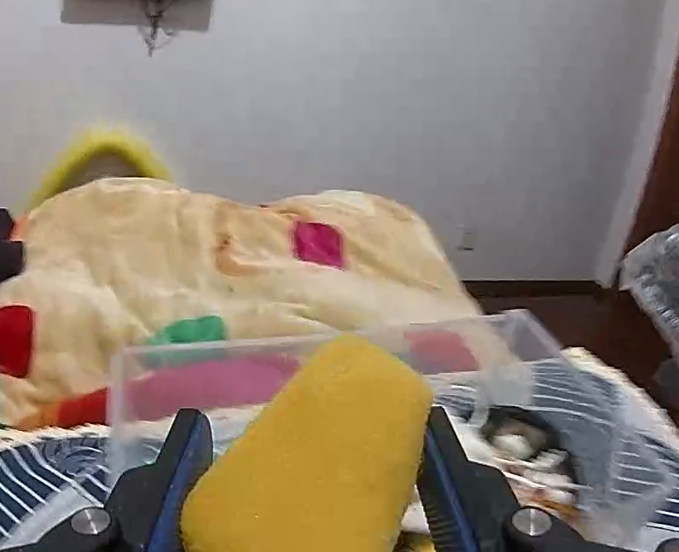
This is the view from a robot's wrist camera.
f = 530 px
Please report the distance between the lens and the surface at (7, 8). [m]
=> About 1.06 m.
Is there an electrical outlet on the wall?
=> Yes, there is a small outlet low on the wall.
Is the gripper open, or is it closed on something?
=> The gripper is closed around a soft-looking yellow block.
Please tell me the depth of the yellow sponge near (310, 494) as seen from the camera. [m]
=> The yellow sponge near (310, 494) sits about 0.09 m away.
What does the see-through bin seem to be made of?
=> Clear plastic
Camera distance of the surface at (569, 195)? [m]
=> Close to 2.05 m.
